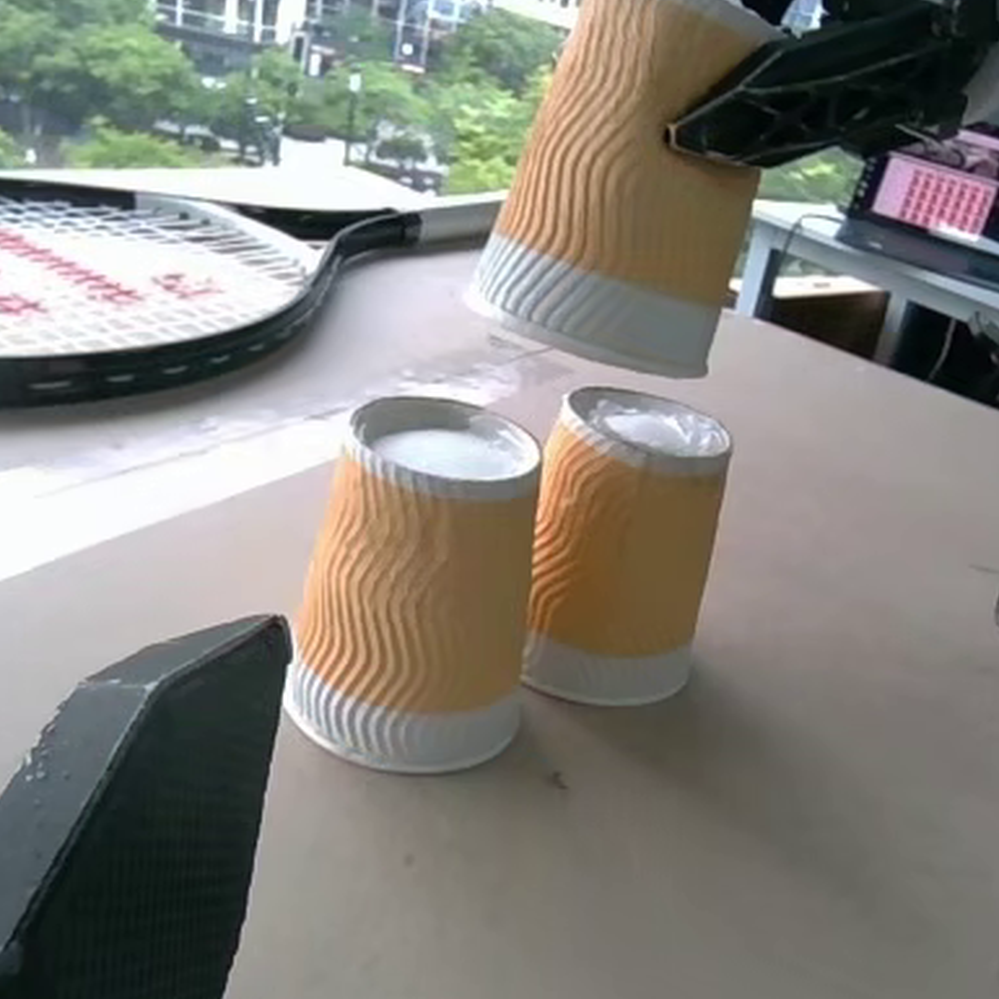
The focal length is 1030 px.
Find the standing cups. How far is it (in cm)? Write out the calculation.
Pixel: (411, 585)
Edges: (397, 772), (428, 398)
Size in the image = √((428 − 397)² + (772 − 398)²) = 375 px
Actual size ≈ 10.2 cm
Depth = focal length × actual size / size in the image = 1030 × 10.2 / 375 = 28.0 cm
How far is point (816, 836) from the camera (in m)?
0.290
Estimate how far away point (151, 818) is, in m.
0.070
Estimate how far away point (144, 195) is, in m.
0.624
